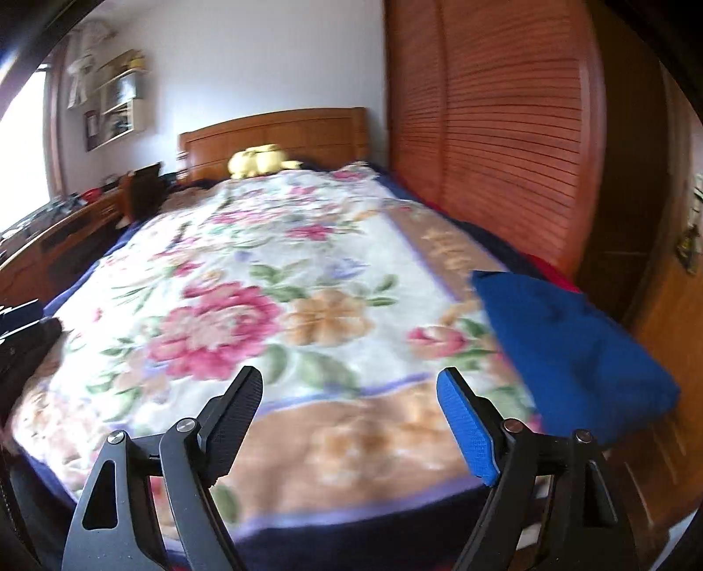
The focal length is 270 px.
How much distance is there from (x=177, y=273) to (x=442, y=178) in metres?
0.876

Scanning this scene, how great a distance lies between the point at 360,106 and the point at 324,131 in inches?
14.50

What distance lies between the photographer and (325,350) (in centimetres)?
28.3

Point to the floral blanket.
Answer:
(273,281)

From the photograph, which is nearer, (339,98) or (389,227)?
(389,227)

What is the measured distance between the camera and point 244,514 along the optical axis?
144mm

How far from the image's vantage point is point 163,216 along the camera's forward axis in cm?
85.4

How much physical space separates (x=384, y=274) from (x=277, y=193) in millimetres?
722

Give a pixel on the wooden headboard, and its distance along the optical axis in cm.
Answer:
(281,132), 162.8 cm

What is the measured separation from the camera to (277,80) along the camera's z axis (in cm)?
146.2

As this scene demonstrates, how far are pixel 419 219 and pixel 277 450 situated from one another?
48.7 cm

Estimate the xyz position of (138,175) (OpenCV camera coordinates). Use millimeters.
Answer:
(-1290, -753, 1138)

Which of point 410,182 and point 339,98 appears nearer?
point 410,182

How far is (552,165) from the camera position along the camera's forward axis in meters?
0.406

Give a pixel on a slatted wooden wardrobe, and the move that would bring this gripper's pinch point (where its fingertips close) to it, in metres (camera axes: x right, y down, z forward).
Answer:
[497, 132], offset (0.377, -0.470, 0.406)

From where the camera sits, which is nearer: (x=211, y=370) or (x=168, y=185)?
(x=211, y=370)

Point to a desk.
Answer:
(66, 229)

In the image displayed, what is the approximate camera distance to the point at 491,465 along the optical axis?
0.058 meters

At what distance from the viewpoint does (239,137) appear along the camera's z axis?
5.159 feet

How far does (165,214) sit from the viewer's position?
0.890 m

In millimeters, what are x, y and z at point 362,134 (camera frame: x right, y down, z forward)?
(79, -1216, 1750)

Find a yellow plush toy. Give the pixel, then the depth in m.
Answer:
(259, 160), 1.478 m
